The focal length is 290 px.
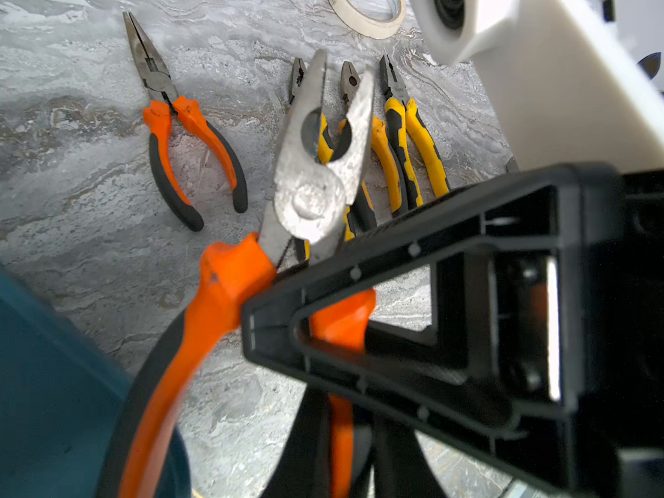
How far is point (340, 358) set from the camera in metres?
0.075

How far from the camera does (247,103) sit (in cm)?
24.9

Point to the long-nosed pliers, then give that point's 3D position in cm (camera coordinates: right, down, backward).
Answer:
(161, 94), at (-12.2, -10.5, -21.2)

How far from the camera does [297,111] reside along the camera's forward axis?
8.9 cm

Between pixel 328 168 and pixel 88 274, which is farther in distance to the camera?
pixel 88 274

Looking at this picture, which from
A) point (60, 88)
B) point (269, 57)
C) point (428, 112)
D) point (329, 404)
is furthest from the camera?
point (428, 112)

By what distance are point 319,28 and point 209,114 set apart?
0.153m

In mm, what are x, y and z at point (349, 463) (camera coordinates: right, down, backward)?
(4, 45, -67)

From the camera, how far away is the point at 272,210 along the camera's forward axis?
86 mm

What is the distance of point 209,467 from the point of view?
0.618ft

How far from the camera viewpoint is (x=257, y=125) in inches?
9.73

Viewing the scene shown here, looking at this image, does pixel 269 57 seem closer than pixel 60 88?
No

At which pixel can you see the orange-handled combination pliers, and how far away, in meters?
(309,200), 0.086 meters

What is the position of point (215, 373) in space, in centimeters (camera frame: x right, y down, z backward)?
(-7.6, 7.6, -19.9)

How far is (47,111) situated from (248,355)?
238 millimetres

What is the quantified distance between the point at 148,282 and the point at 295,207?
0.160 m

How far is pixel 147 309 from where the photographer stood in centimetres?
19.6

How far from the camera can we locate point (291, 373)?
0.253 ft

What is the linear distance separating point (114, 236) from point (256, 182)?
0.099 meters
